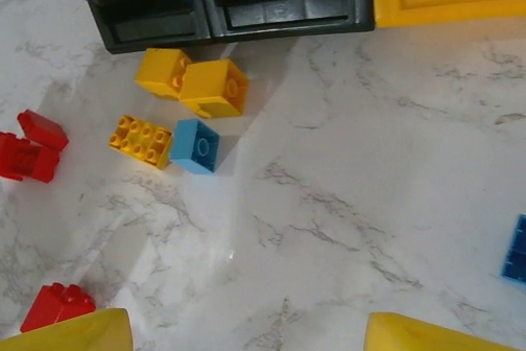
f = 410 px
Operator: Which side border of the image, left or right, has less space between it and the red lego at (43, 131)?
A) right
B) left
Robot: B
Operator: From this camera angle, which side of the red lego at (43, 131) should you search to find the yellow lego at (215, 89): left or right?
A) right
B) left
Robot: A
